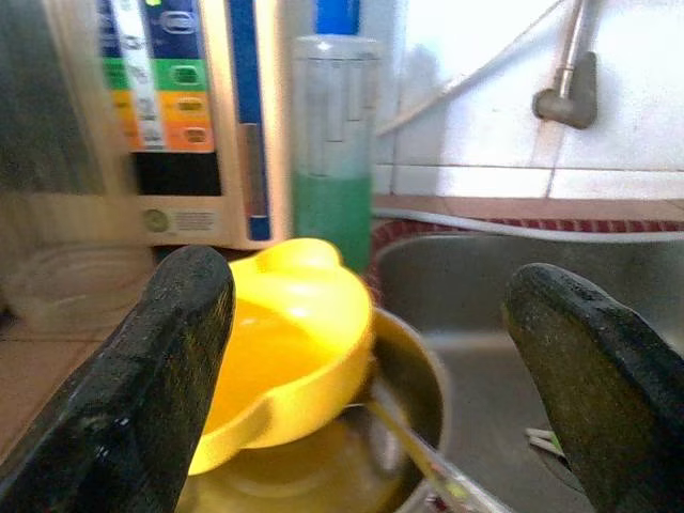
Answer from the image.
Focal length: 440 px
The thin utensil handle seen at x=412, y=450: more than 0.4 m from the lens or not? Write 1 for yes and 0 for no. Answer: 0
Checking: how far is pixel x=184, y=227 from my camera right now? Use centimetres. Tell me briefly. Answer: Pixel x=184, y=227 has a depth from the camera of 33.2 cm.
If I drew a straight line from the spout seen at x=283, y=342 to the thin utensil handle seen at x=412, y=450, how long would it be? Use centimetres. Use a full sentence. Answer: The 3D distance between the spout seen at x=283, y=342 and the thin utensil handle seen at x=412, y=450 comes to 9.1 cm.
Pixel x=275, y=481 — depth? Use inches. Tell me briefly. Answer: The distance between the lens and pixel x=275, y=481 is 7.8 in.
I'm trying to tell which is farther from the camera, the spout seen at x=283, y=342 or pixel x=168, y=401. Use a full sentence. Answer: Measured from the camera, the farther of the spout seen at x=283, y=342 and pixel x=168, y=401 is the spout seen at x=283, y=342.
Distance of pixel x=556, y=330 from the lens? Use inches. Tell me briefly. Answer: The z-distance from the camera to pixel x=556, y=330 is 3.3 in.
